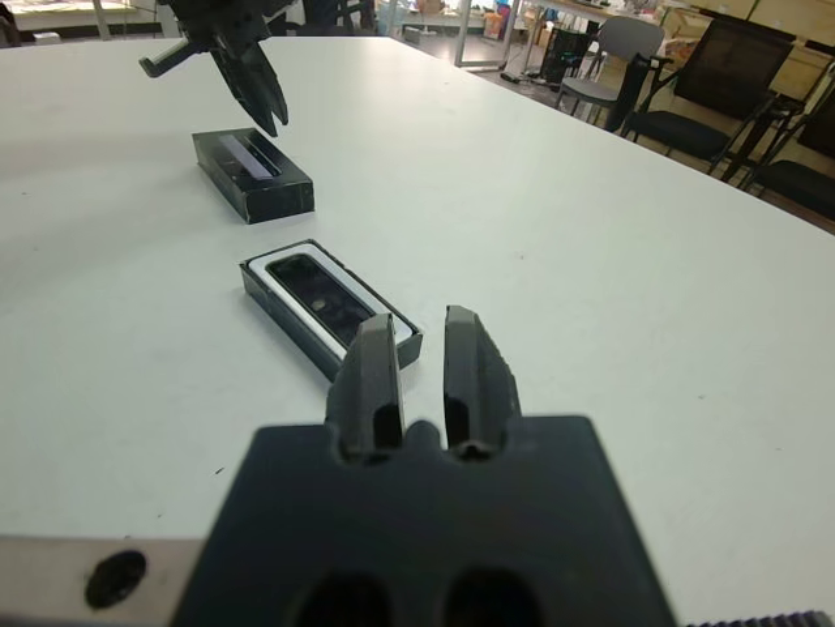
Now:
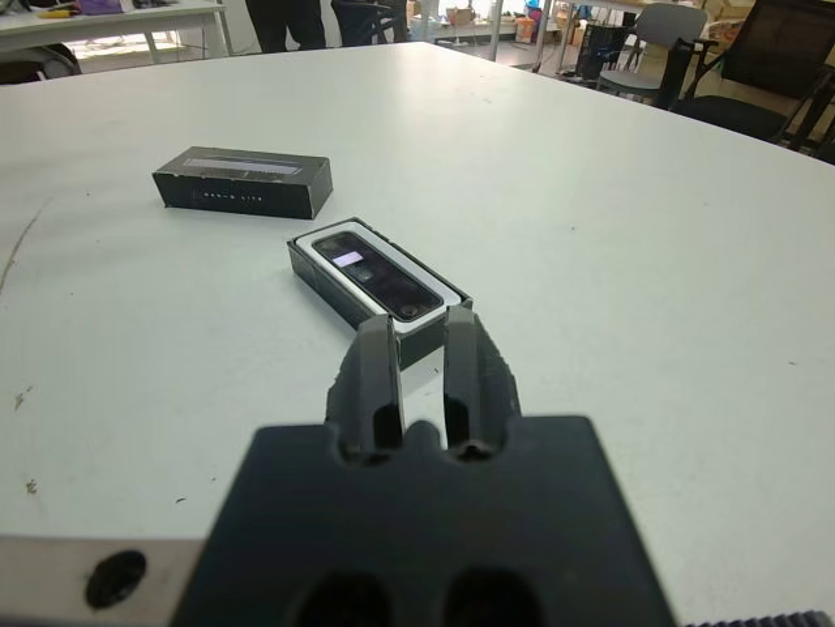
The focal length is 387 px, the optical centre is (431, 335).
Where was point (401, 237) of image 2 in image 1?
[355, 262]
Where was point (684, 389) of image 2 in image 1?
[607, 422]
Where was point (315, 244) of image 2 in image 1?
[269, 267]
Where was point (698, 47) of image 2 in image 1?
[654, 64]
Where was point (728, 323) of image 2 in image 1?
[651, 357]
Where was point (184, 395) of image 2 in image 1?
[128, 425]
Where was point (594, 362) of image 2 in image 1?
[531, 394]
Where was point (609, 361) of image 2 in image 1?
[545, 393]
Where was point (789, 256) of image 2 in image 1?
[711, 292]
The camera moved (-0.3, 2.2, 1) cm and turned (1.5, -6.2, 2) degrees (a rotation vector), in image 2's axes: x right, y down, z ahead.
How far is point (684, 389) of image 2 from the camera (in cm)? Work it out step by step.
In image 1: (607, 422)
Lens distortion: small
Corrected for the turn = (607, 422) rotated by (-1.5, 6.2, -2) degrees = (665, 431)
Shift in y = 431 − 389 = 42 px
Pixels from centre = 431 − 335 = 96 px
Depth = (focal length × move down − pixels from centre × move ahead) / shift = (387 × 2.2 − 96 × 1) / 42 = (851.4 − 96) / 42 = 755.4 / 42 = 18.0 cm
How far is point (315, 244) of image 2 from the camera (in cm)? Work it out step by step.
In image 1: (269, 267)
Lens distortion: small
Corrected for the turn = (269, 267) rotated by (-1.5, 6.2, -2) degrees = (315, 285)
Shift in y = 285 − 244 = 41 px
Pixels from centre = 285 − 335 = -50 px
Depth = (focal length × move down − pixels from centre × move ahead) / shift = (387 × 2.2 − (-50) × 1) / 41 = (851.4 − (-50)) / 41 = 901.4 / 41 = 22.0 cm
